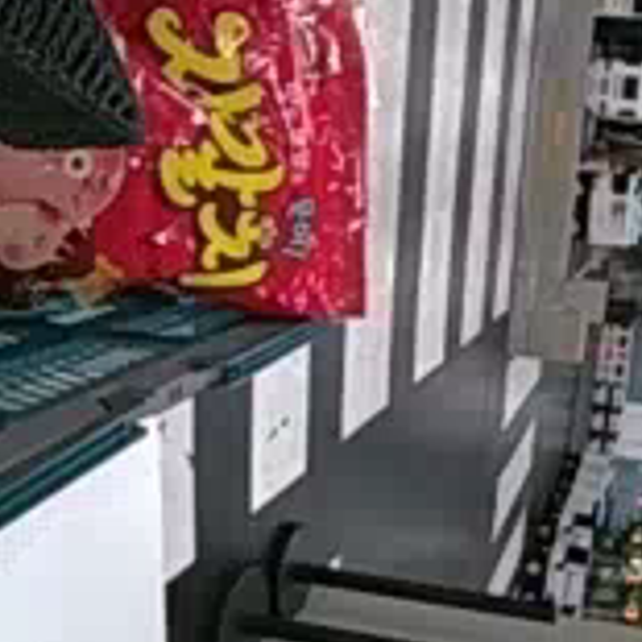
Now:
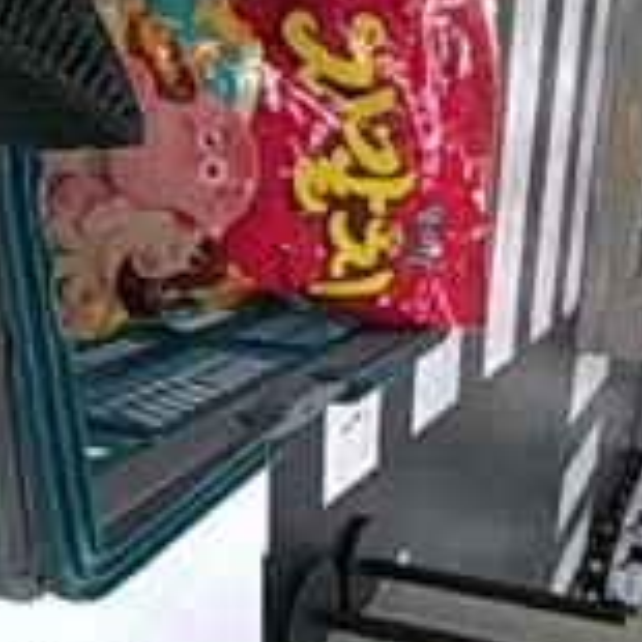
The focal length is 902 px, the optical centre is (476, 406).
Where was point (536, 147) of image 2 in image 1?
[462, 152]
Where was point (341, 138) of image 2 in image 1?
[208, 132]
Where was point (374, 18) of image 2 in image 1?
[240, 16]
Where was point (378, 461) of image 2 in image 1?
[308, 466]
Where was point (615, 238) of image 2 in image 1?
[544, 241]
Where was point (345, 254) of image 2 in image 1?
[217, 246]
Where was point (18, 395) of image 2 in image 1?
out of view
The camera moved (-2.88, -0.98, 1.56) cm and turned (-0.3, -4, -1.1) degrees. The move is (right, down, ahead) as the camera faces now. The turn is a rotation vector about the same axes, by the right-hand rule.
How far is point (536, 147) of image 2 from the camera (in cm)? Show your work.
Same point in image 1: (462, 152)
Lens distortion: small
With the camera's turn undone = (462, 152) rotated by (0.3, 4, 1.1) degrees = (530, 147)
Parallax in x = 530 - 536 = -6 px, too small to triangulate
Depth by eye ≈ 446.9 cm
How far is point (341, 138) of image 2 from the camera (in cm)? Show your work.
Same point in image 1: (208, 132)
Lens distortion: small
With the camera's turn undone = (208, 132) rotated by (0.3, 4, 1.1) degrees = (280, 127)
Parallax in x = 280 - 341 = -61 px
Pixels from centre = 280 - 476 = -196 px
Depth = (focal length * move right - pixels from centre * move ahead) / parallax = (902 * (-2.88) - (-196) * 1.56) / (-61) = (-2597.76 - (-305.76)) / (-61) = -2292 / (-61) = 37.6 cm
